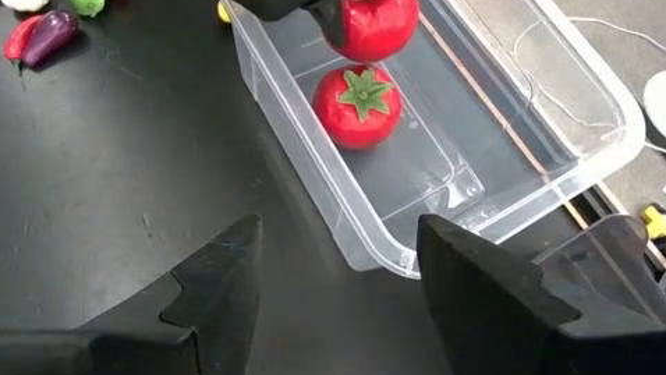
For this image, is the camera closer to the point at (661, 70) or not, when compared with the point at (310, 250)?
no
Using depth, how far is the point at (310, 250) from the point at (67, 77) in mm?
258 mm
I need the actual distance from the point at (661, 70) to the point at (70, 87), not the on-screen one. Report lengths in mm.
1853 mm
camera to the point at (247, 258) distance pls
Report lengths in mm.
85 mm
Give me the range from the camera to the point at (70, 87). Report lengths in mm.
376 mm
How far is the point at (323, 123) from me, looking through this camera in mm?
355 mm
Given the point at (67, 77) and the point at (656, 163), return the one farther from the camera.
the point at (656, 163)
